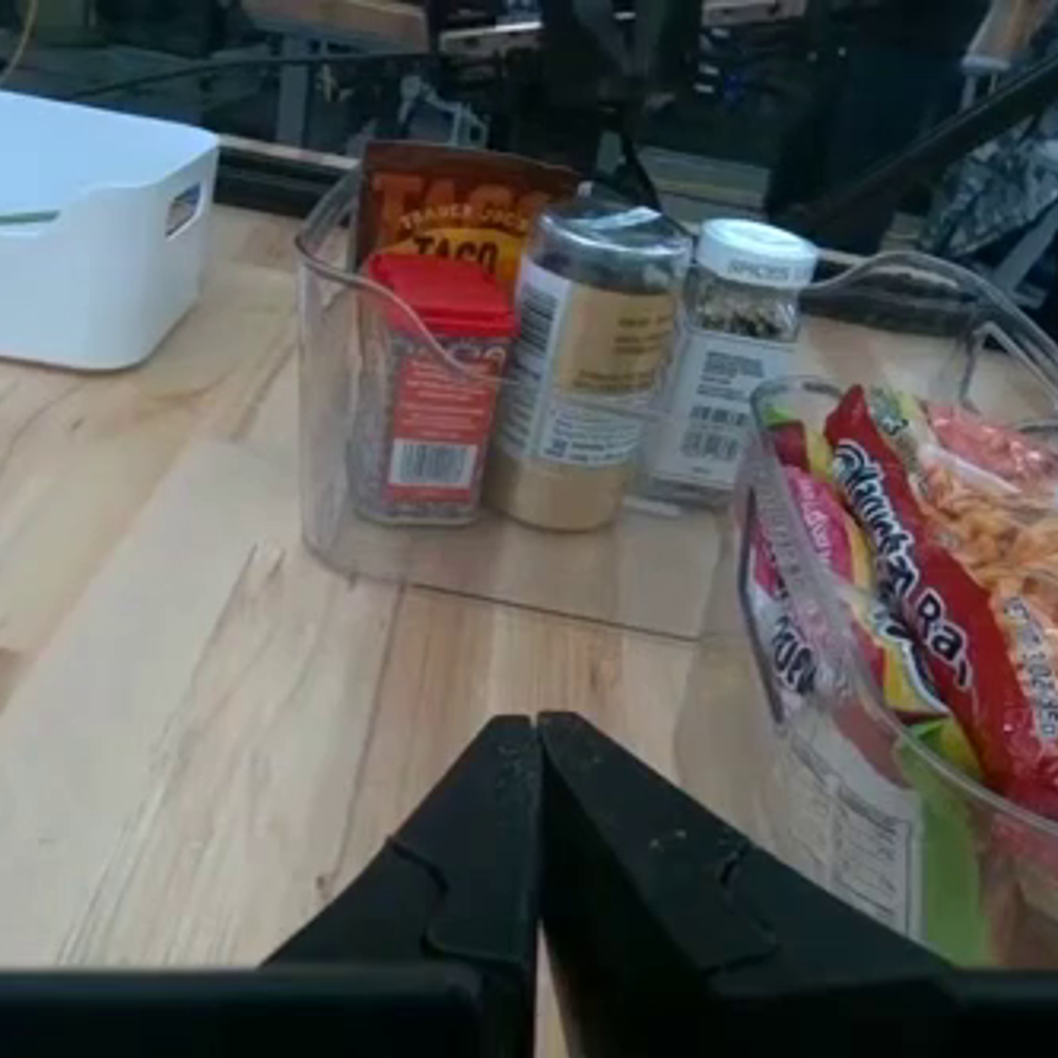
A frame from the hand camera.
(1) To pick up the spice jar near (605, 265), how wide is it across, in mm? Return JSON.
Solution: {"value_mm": 55}
